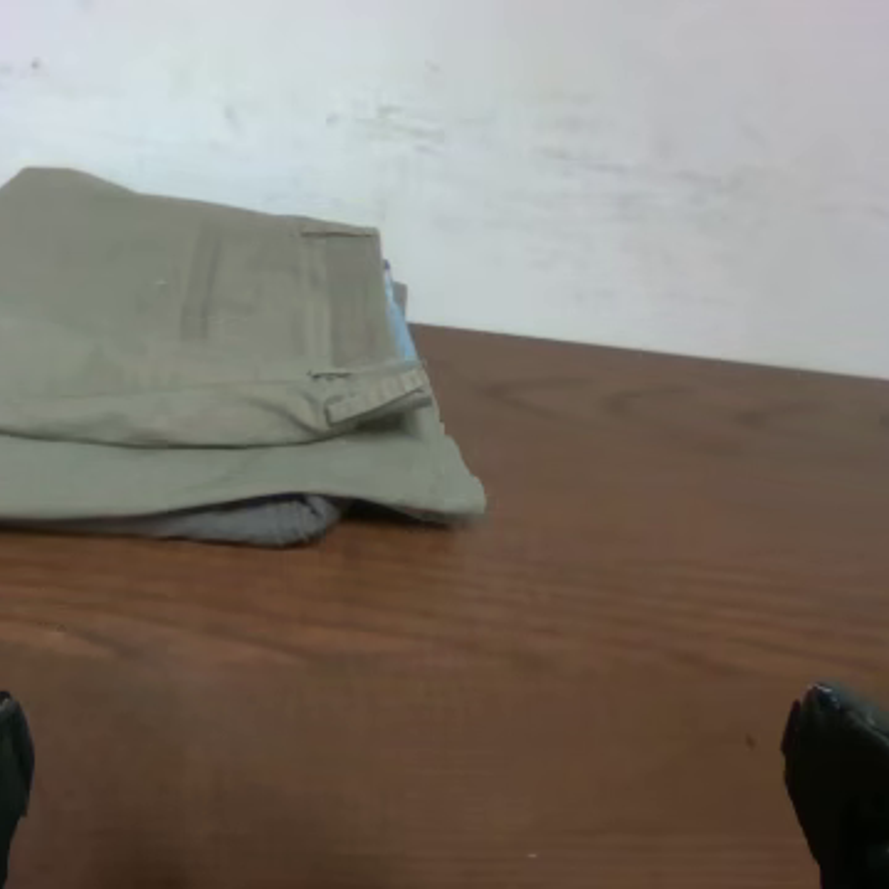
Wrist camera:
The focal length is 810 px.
Lateral shift needed to align the end effector with the cloth at (292, 519), in mm? Digits only. Use signs: + is right. -52
Does the TCP fall short of the cloth at (292, 519) after 100 millimeters along its heading? yes
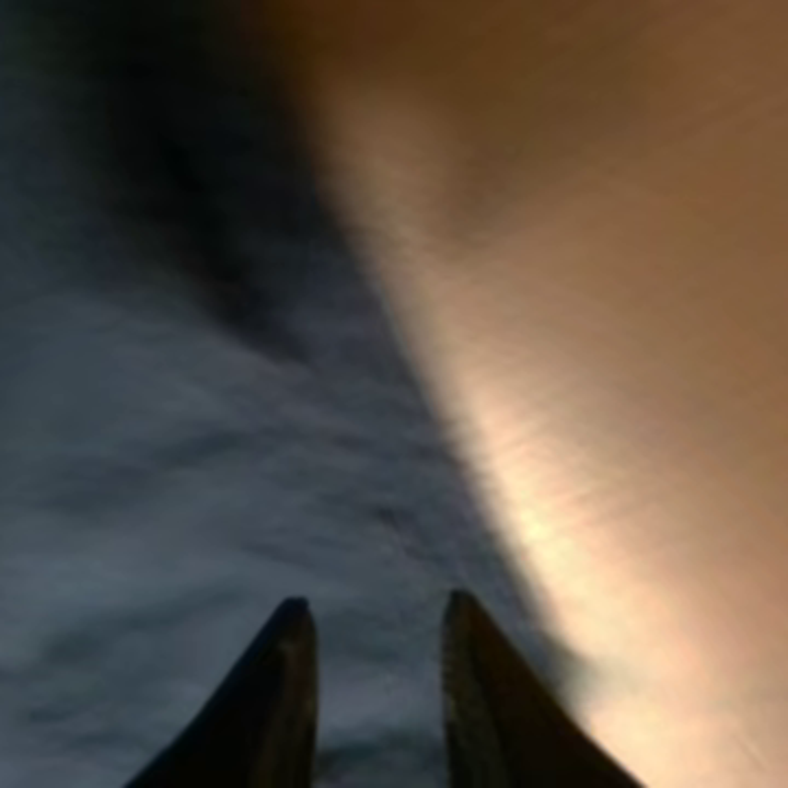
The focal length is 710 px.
Lateral shift needed to align the end effector with the navy fabric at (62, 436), in mm? Digits only. Positive means right. -63
Does the TCP fall short of the navy fabric after 70 millimeters along its heading? no
